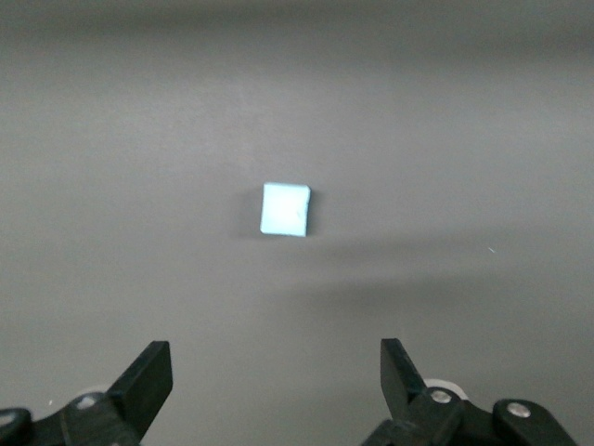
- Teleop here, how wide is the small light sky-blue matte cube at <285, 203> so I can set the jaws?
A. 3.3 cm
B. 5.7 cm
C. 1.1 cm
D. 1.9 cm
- B. 5.7 cm
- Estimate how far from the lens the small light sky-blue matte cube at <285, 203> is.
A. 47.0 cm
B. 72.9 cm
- A. 47.0 cm
